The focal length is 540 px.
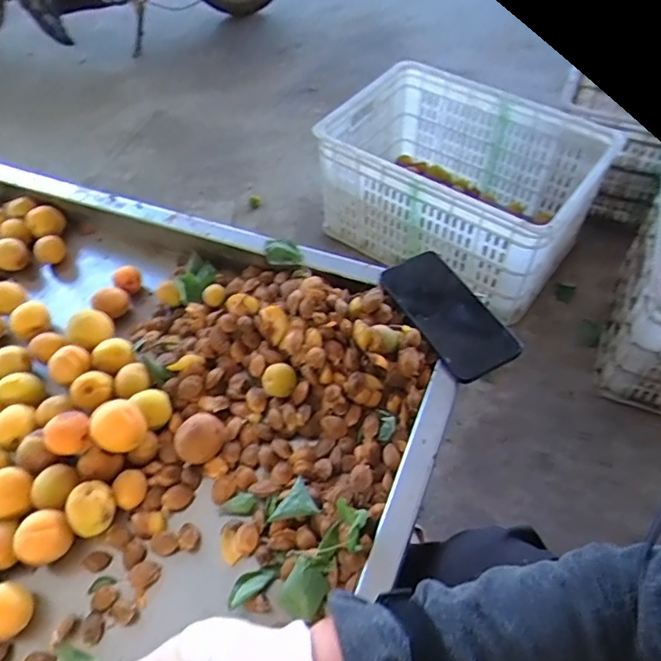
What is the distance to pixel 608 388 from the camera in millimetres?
1041

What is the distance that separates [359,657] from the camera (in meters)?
0.289

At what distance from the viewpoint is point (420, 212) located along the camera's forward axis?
1088mm

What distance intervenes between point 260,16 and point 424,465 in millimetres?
1980

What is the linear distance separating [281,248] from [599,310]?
0.854 m

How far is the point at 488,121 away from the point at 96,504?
120.1 cm

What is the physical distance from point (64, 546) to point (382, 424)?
12.24 inches

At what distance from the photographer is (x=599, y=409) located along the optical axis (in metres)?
1.034

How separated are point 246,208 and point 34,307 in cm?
83.4

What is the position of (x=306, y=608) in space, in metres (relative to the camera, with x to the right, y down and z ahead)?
(-0.020, 0.234, 0.454)

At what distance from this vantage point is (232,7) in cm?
197.1

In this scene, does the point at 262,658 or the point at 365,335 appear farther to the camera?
the point at 365,335

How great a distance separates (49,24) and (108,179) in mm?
553

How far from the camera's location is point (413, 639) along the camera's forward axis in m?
0.305

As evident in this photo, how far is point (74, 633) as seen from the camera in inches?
18.42

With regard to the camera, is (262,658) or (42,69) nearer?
(262,658)

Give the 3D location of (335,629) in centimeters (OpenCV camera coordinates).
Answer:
(0.3, 17.1, 30.9)

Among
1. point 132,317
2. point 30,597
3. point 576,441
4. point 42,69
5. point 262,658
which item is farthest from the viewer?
point 42,69

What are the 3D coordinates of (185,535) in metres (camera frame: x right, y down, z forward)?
(-0.135, 0.192, 0.503)

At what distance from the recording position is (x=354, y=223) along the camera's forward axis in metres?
1.276

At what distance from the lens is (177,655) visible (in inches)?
11.50

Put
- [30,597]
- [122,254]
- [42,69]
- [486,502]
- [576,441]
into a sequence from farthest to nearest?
1. [42,69]
2. [576,441]
3. [486,502]
4. [122,254]
5. [30,597]

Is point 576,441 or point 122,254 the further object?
point 576,441
